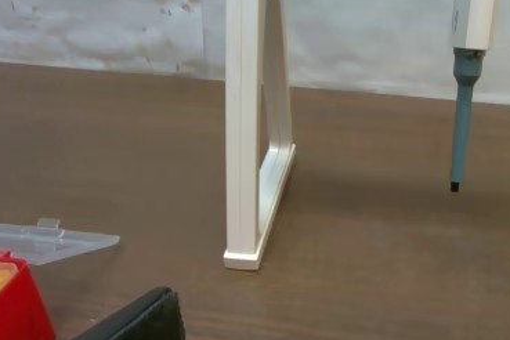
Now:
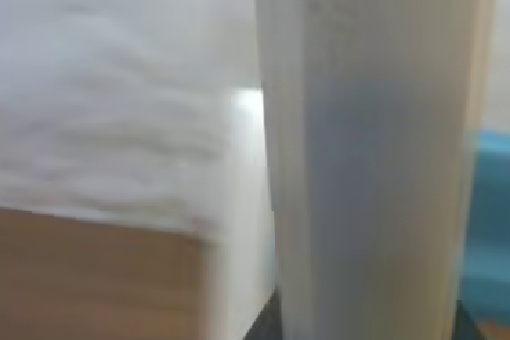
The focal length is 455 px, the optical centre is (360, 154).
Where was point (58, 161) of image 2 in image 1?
[60, 14]
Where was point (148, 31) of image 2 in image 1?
out of view
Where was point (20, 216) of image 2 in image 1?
[27, 70]
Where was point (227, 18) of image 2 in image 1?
out of view
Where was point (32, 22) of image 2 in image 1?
out of view
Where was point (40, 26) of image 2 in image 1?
out of view
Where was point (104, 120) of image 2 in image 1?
out of view
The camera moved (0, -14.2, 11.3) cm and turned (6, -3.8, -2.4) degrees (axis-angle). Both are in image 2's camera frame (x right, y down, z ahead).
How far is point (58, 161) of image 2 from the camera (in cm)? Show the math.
In image 1: (60, 14)
Lens distortion: small
Corrected for the turn = (60, 14) rotated by (-6, 3.8, 2.4) degrees = (113, 58)
Shift in y = 58 - 161 = -103 px
Pixels from centre = 58 - 154 = -96 px
Depth = (focal length * move down - pixels from centre * move ahead) / shift = (455 * (-14.2) - (-96) * 11.3) / (-103) = (-6461 - (-1084.8)) / (-103) = -5376.2 / (-103) = 52.2 cm
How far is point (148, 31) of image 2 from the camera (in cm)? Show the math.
In image 1: out of view, so can't triangulate
Estimated depth ≈ 45.0 cm
